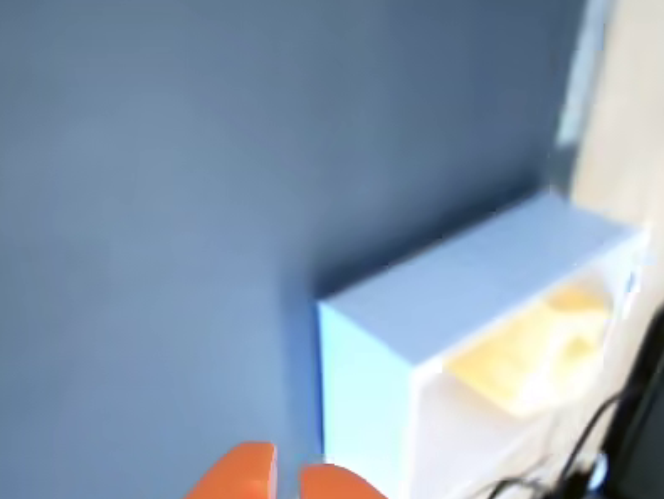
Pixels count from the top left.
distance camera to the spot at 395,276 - 24.0 cm
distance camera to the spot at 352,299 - 22.7 cm
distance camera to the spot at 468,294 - 22.7 cm
